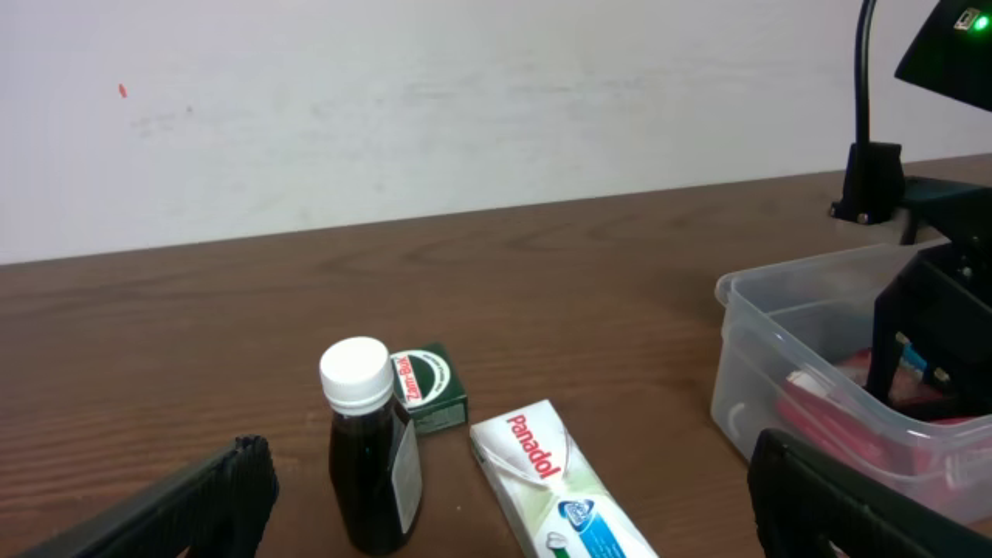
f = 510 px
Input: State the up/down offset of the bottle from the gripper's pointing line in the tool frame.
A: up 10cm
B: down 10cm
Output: B: down 10cm
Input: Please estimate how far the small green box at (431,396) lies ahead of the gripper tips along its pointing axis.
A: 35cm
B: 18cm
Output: B: 18cm
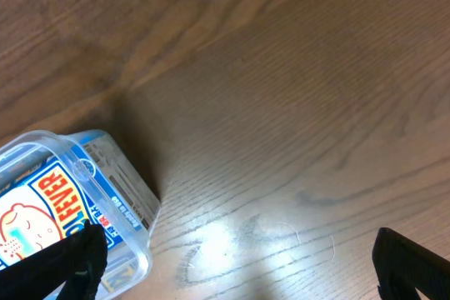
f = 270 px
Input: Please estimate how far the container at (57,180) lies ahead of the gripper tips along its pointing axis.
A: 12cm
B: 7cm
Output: A: 12cm
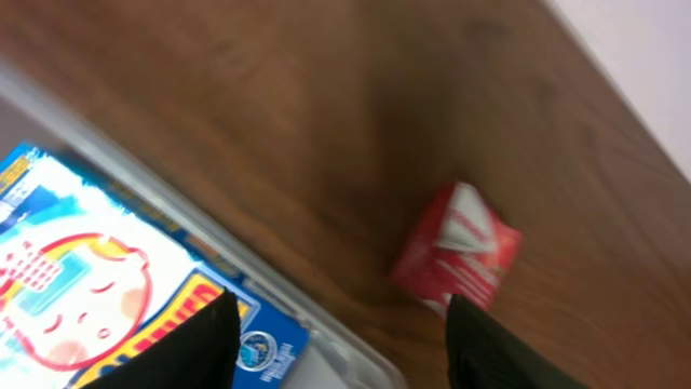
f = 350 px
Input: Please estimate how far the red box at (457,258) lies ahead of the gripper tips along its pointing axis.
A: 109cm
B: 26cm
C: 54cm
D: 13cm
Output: D: 13cm
